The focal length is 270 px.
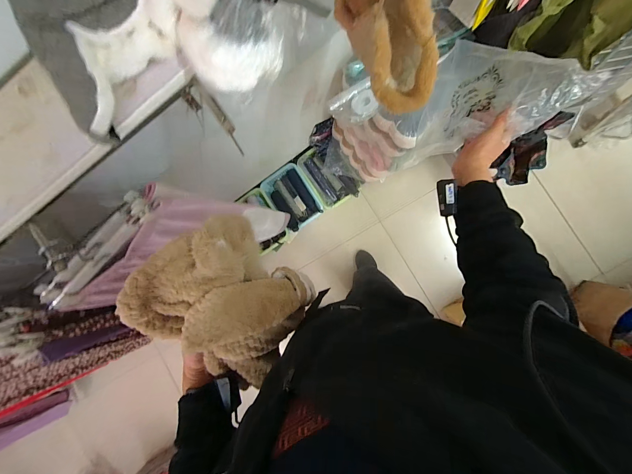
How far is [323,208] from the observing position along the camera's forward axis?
1.537 metres

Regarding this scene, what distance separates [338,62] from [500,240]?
94.2 centimetres

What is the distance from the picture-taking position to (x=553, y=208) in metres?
1.461

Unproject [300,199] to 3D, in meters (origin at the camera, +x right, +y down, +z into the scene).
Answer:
(-0.091, -0.213, 1.559)

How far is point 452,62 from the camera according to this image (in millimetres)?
758

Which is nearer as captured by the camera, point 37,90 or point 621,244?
point 37,90

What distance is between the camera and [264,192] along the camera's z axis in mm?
1574

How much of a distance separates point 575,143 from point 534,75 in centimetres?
123.5

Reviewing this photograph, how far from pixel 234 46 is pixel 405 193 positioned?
1293 millimetres

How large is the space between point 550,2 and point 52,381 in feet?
6.933

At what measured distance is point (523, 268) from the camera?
41.1 centimetres

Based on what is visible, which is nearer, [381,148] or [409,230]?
[381,148]

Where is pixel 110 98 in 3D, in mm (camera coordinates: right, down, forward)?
(-297, -200, 392)

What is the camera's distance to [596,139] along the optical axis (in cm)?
134.1

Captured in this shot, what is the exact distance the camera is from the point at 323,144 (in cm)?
145.6

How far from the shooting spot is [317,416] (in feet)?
0.829

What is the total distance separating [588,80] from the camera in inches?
18.59

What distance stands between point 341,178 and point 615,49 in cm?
103.2

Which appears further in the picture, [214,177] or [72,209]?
[214,177]

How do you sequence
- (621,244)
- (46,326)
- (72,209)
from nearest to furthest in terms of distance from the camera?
(46,326) → (72,209) → (621,244)

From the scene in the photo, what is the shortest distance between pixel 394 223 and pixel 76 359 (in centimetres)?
166.6

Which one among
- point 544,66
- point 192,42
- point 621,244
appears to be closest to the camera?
point 192,42

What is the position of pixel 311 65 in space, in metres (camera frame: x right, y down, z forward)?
(-0.018, -0.649, 1.023)
